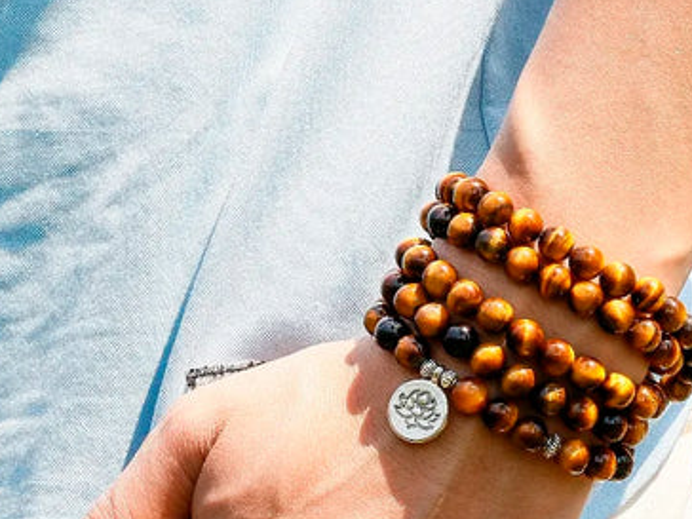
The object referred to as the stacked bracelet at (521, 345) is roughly three inches long.
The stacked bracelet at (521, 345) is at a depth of twenty-five inches.
